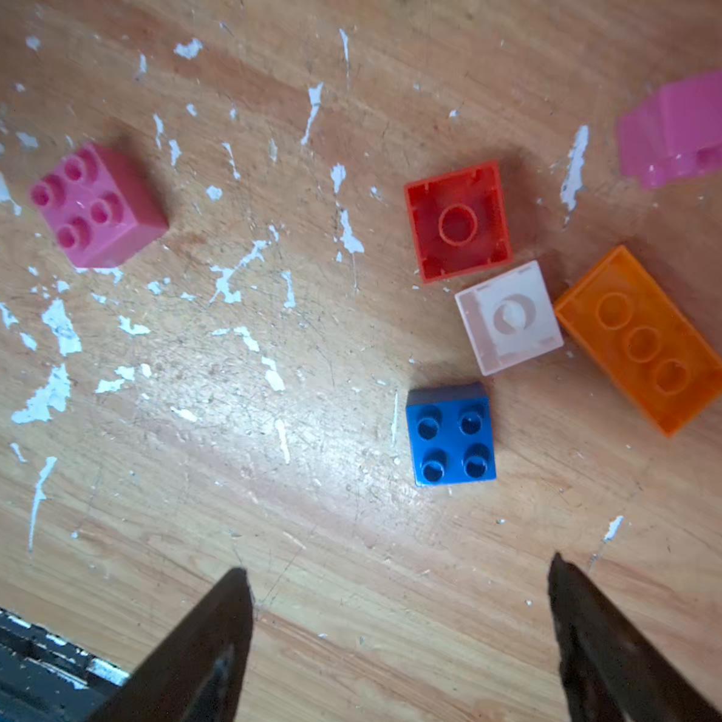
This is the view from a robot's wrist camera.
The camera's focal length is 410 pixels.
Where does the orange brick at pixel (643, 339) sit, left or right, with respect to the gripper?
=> Right
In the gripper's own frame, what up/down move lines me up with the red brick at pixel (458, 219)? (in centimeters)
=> Up: 6.3 cm
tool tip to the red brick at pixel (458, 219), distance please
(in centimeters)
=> 10.9 cm
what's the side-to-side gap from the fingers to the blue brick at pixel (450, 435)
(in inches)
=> Right: 0.7 in
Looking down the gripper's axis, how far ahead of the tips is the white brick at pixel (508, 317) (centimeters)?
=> 8.2 cm
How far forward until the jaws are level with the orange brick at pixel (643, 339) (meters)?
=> 0.077 m
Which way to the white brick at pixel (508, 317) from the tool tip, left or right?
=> Right
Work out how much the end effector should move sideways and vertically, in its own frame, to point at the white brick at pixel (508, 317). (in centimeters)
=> Right: 3.9 cm and up: 3.1 cm
